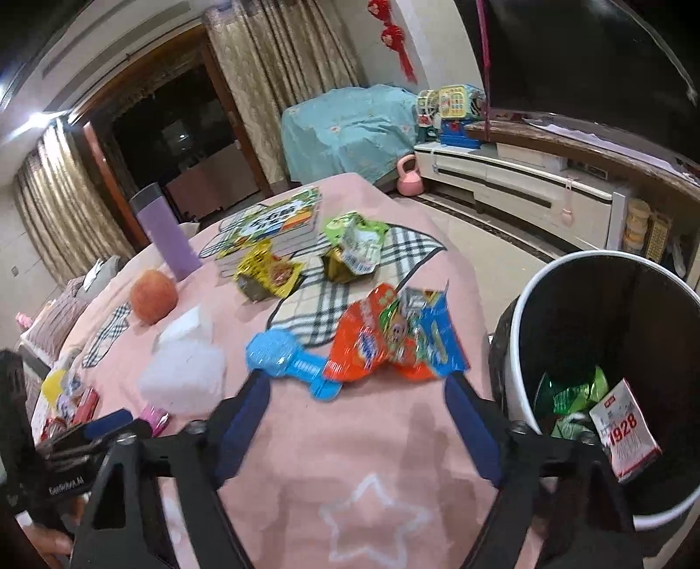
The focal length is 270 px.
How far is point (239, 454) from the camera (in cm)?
7.5
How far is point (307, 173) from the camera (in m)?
1.797
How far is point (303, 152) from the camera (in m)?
1.726
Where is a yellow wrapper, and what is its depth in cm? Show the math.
Location: (278, 275)
Endpoints: (243, 257), (299, 278)
Size in pixels = sqrt((299 - 243)**2 + (278 - 257)**2) = 60 px
Actual size ~ 6.5 cm
Distance from the camera = focal length * actual size / size in pixels = 270 * 6.5 / 60 = 29.2 cm
